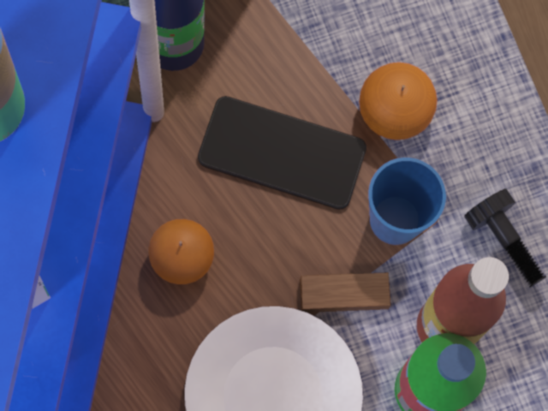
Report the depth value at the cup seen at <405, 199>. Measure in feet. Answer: 5.0ft.
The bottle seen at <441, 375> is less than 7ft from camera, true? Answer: Yes.
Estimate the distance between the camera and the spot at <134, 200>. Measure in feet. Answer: 4.9ft.
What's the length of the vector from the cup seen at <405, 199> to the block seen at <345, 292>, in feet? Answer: 0.4ft.
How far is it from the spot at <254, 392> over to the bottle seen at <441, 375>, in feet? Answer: 0.7ft.
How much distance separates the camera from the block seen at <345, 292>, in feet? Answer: 4.9ft.
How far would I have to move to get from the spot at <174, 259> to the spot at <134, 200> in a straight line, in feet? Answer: 0.3ft.
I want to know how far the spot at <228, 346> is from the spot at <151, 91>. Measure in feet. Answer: 0.8ft.
